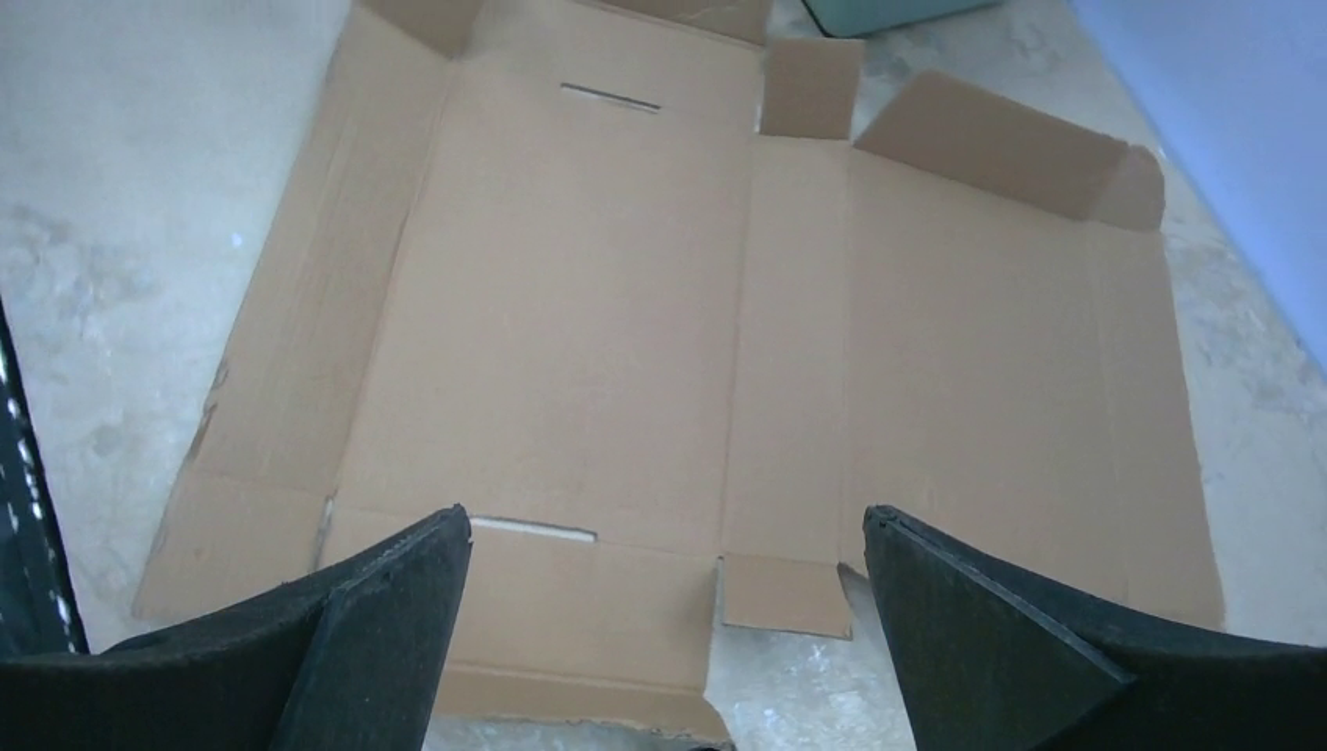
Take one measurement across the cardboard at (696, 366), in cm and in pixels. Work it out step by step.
Actual size ≈ 53.4 cm
Edges: (237, 319), (1186, 418)
Size in the image = √((1186 − 237)² + (418 − 319)²) = 954 px
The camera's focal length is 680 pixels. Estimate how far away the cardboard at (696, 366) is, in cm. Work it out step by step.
Depth = focal length × actual size / size in the image = 680 × 53.4 / 954 = 38.1 cm
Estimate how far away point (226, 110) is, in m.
0.354
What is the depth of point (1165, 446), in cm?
41.4
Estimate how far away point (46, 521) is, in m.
0.277
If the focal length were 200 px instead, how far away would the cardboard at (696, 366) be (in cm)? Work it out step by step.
Depth = focal length × actual size / size in the image = 200 × 53.4 / 954 = 11.2 cm
